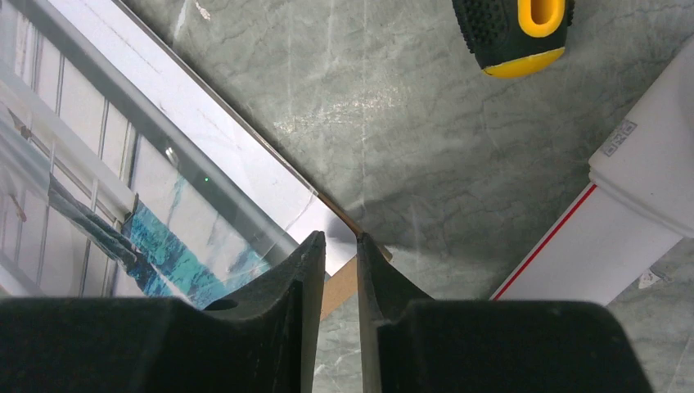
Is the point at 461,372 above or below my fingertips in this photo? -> below
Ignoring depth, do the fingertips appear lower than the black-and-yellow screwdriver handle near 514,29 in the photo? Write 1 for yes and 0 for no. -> 1
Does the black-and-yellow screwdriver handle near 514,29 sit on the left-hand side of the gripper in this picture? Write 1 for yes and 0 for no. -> 0
